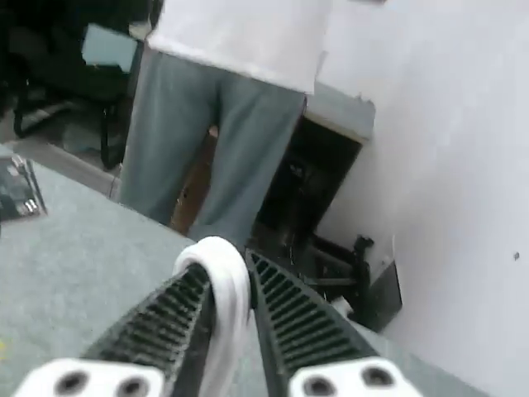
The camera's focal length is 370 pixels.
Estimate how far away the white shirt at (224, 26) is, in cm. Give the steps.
Real size: about 35.5 cm
Endpoints: (162, 13), (321, 47)
Size in pixels = sqrt((321 - 162)^2 + (47 - 13)^2) = 163 px
Distance from the camera = focal length * real size / size in pixels = 370 * 35.5 / 163 = 80.6 cm
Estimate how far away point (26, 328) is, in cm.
41.5
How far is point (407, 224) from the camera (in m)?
1.487
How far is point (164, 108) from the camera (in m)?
0.900
